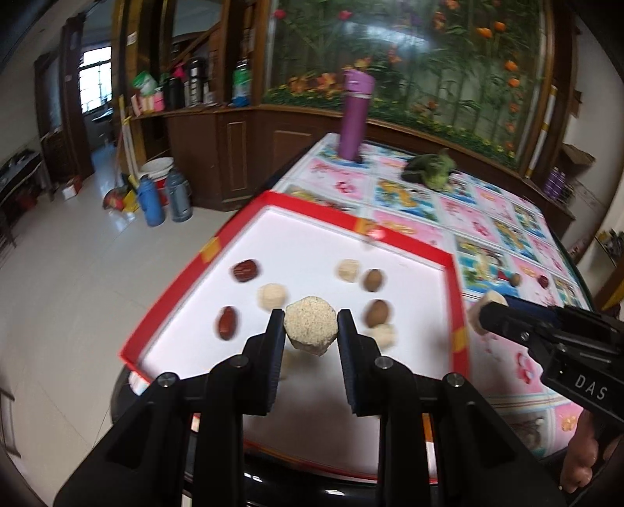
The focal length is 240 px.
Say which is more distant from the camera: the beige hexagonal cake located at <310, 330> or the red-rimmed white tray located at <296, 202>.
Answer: The more distant is the red-rimmed white tray.
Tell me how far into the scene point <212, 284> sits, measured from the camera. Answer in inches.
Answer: It's 8 in away.
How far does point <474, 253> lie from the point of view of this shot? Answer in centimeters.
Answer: Around 32 cm.
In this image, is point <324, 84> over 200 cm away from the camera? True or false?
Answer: False
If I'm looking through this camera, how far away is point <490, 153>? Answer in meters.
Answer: 1.07 m or so.
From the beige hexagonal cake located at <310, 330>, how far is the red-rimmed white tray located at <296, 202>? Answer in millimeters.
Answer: Straight line: 218 mm.
